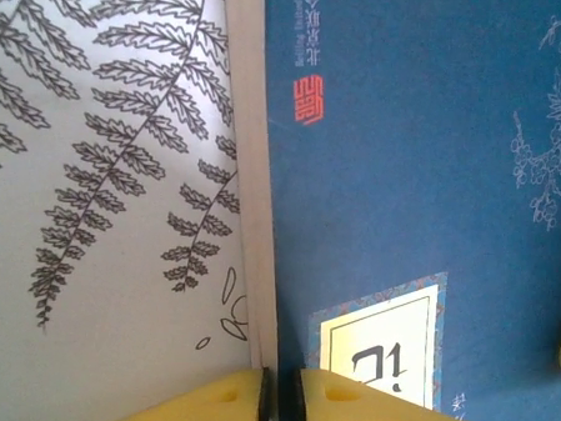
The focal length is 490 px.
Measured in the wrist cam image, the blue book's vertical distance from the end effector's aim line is 56 millimeters up.
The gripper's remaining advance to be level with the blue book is 25 millimeters.
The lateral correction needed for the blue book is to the right.
